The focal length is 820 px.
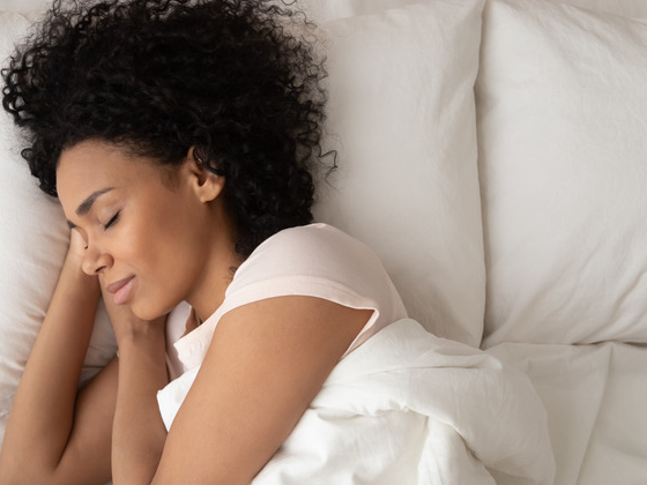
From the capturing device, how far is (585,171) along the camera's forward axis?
1.40 meters

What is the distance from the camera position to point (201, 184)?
119cm

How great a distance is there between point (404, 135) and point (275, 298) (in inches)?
18.6

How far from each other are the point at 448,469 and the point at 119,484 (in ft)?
1.52

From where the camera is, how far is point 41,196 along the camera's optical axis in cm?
130

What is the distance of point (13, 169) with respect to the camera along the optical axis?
4.20 feet

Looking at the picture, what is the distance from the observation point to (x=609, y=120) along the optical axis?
1407 mm

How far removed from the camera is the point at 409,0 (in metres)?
1.59

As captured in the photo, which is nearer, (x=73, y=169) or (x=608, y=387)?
(x=73, y=169)

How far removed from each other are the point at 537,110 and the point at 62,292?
853 millimetres

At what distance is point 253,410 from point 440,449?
0.78 ft

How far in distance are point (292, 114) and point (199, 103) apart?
0.17m

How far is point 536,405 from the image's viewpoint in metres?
1.15

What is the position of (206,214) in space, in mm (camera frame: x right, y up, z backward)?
(-171, 41, -1183)

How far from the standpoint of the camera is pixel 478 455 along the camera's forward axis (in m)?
1.09

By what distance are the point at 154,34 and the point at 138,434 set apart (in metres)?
0.59

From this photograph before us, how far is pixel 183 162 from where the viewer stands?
1.18 meters

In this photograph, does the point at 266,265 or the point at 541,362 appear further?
the point at 541,362

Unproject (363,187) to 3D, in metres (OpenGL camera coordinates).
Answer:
(0.07, 0.09, -1.35)

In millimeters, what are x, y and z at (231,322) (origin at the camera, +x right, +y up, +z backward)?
(-116, -101, -1025)

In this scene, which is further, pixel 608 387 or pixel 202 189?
pixel 608 387
